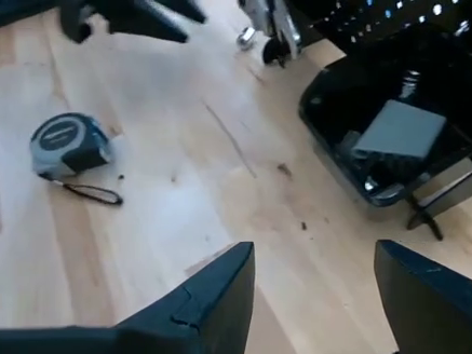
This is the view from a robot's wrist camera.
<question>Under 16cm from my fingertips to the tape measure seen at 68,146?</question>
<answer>no</answer>
